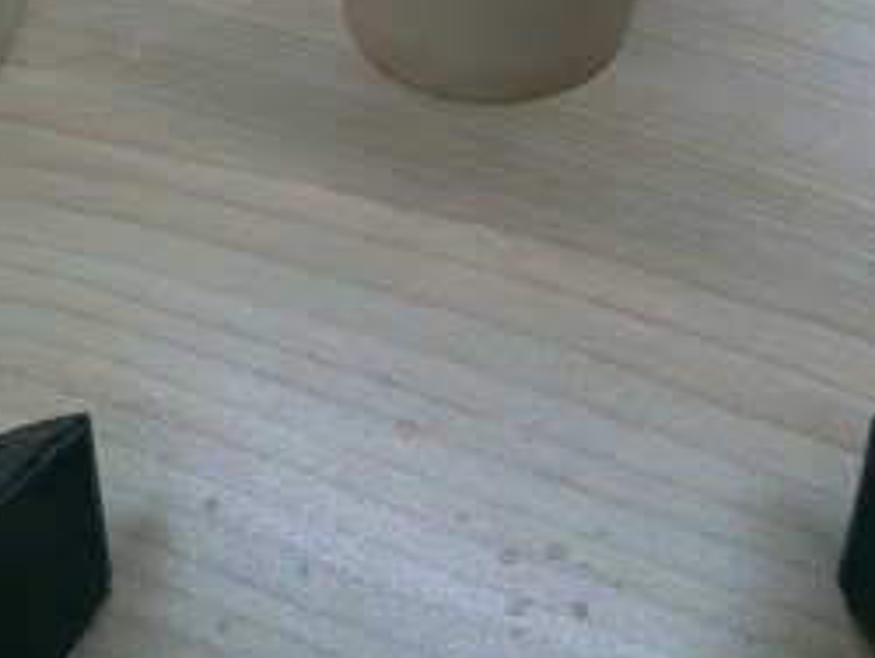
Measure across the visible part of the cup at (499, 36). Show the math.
Physical size ≈ 4.7 cm
Edges: (355, 36), (621, 36)
Apparent size = 621 - 355 = 266 px
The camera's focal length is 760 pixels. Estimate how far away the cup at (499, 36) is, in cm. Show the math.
Depth = focal length * physical size / apparent size = 760 * 4.7 / 266 = 13.4 cm
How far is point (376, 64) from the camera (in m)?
0.14
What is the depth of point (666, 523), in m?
0.10
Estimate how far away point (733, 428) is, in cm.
10.7
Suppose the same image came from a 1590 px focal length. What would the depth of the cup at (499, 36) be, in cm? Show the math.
Depth = focal length * physical size / apparent size = 1590 * 4.7 / 266 = 28.1 cm
